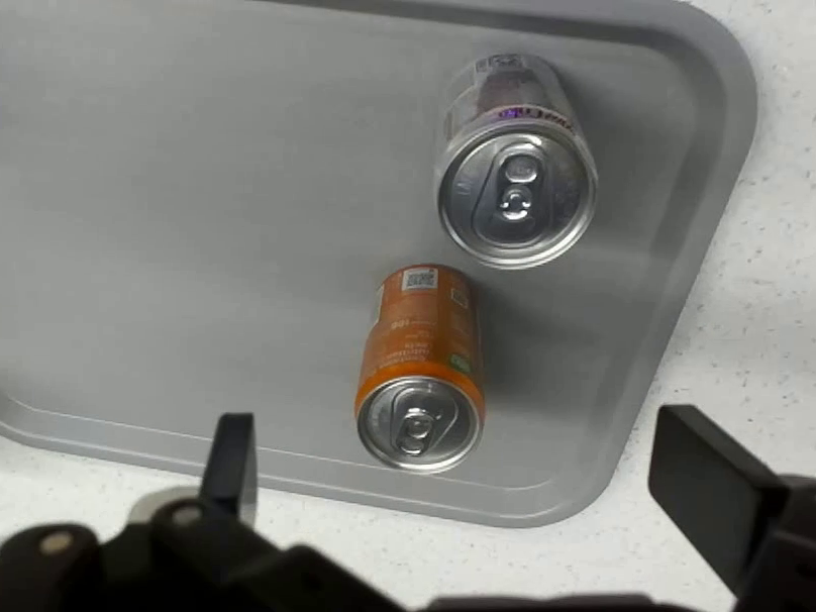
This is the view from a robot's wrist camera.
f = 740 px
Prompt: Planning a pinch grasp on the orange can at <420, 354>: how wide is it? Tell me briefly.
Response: Maybe 5.3 centimetres.

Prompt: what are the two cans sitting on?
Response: a grey tray

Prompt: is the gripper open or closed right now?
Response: the gripper is open, with its black fingers spread wide apart.

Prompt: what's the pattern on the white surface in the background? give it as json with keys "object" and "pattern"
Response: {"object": "white surface", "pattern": "speckled"}

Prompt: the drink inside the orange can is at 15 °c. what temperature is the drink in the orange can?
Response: the drink in the orange can is at 15 °c.

